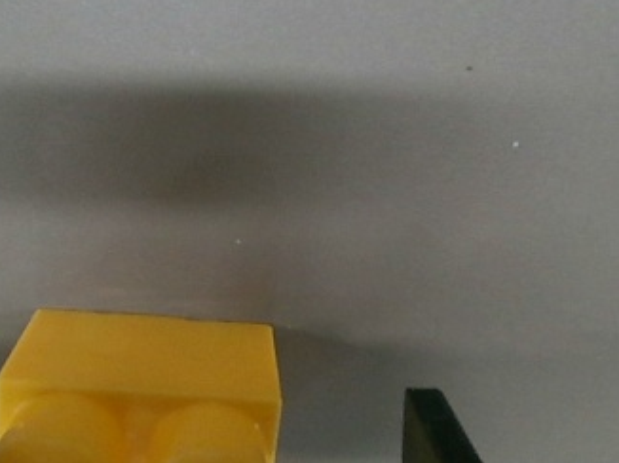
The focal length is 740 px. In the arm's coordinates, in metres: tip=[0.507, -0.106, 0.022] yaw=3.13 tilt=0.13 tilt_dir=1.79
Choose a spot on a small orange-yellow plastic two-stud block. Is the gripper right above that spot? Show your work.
Small orange-yellow plastic two-stud block: at (139, 412)
Spot straight below the gripper: (189, 403)
Offset right in the picture: about -0.012 m
Offset up in the picture: about -0.003 m
Picture right, in the arm's axes = (cos(yaw), sin(yaw)) = (cos(3.13), sin(3.13)) = (-1.000, 0.012)
Picture up, in the arm's axes = (-sin(yaw), cos(yaw)) = (-0.012, -1.000)
Move = offset right * picture right + offset up * picture up = -0.012 * (-1.000, 0.012) + (-0.003) * (-0.012, -1.000) = (0.012, 0.003) m
Goal = tip + move = (0.507, -0.106) + (0.012, 0.003) = (0.519, -0.103) m
Distance to move = sqrt(0.012^2 + 0.003^2) = 0.012 m
Lined up (within 0.02 m)? 0.012 < 0.02, so yes
